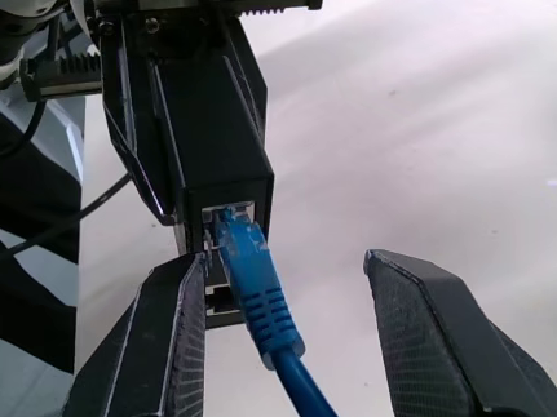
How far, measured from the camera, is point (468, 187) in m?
0.265

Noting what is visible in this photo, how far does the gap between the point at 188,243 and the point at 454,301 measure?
0.204 feet

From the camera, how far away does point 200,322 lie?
85 mm

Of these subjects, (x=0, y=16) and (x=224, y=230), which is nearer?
(x=224, y=230)

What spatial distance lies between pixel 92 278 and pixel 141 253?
0.038 meters

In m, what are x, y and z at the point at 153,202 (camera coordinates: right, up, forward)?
(-0.030, 0.002, 0.121)

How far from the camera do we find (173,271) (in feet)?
0.269

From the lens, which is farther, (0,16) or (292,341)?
(0,16)

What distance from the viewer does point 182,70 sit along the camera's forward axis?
12.9 cm

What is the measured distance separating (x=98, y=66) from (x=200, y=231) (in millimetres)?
71

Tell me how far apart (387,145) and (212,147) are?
0.698ft

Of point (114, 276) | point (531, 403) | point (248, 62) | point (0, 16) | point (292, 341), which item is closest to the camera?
point (531, 403)

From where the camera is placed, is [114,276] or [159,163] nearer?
[159,163]

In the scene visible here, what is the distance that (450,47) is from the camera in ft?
1.132

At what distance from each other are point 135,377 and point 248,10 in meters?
0.114

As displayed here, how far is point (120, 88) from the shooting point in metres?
0.133

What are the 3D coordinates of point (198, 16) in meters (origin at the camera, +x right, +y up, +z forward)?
(-0.023, 0.054, 0.145)

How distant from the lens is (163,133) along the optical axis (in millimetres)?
119

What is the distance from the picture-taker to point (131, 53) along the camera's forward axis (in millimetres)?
136

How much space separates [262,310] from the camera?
0.310 ft

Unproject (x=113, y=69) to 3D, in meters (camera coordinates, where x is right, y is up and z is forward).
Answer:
(-0.045, 0.038, 0.138)

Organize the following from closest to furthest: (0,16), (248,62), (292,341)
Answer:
(292,341), (248,62), (0,16)

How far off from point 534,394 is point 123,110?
10.7 centimetres
